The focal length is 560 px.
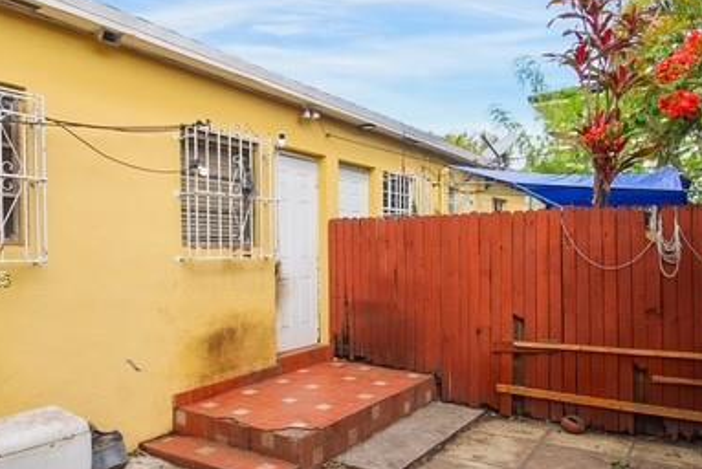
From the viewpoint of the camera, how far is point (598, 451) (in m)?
4.43

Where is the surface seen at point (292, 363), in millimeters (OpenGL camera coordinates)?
(-638, -1409, -5915)

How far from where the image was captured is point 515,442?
4643mm

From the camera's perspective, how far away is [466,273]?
567 cm

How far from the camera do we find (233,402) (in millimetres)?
4711

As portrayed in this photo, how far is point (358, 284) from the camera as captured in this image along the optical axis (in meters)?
6.48

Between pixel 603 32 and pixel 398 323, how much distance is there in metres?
3.45

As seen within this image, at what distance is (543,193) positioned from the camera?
7559 mm

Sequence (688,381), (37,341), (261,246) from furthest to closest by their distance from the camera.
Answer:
(261,246)
(688,381)
(37,341)

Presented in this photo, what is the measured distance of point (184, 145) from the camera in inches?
193

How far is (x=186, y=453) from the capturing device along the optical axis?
405 centimetres

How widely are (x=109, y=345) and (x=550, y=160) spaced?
14509 mm

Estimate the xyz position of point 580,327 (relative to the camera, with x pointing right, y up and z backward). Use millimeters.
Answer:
(2094, -858, -5076)

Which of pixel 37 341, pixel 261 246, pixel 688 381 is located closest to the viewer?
pixel 37 341

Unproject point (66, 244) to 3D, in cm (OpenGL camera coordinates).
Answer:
(-201, -8, -390)

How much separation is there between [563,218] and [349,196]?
9.54ft

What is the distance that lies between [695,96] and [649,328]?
7.38 ft

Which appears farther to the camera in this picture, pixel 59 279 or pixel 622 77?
pixel 622 77

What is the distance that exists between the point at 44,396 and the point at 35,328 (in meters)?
0.47

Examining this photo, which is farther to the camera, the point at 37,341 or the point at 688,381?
the point at 688,381

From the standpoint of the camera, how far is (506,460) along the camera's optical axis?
422 cm

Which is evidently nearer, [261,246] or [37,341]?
[37,341]

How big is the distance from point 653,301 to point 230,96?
4.22 m
